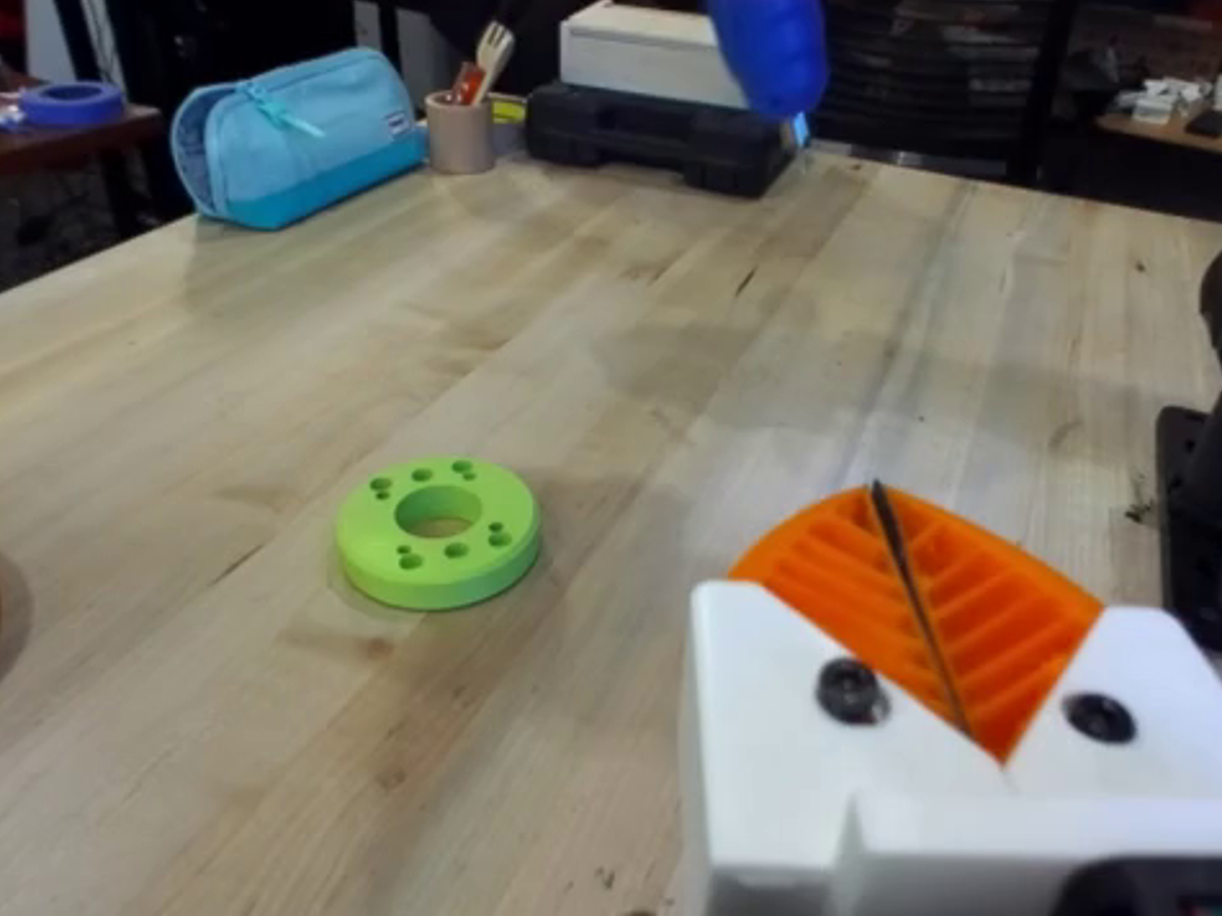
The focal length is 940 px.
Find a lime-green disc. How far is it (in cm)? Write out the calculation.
Location: (441, 518)
Endpoints: (338, 533), (538, 533)
Span in the image = 538 - 338 = 200 px
Real span ≈ 8.5 cm
Depth = focal length · real span / span in the image = 940 · 8.5 / 200 = 40.0 cm
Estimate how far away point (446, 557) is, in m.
0.394
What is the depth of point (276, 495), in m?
0.450
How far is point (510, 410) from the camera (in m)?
0.523
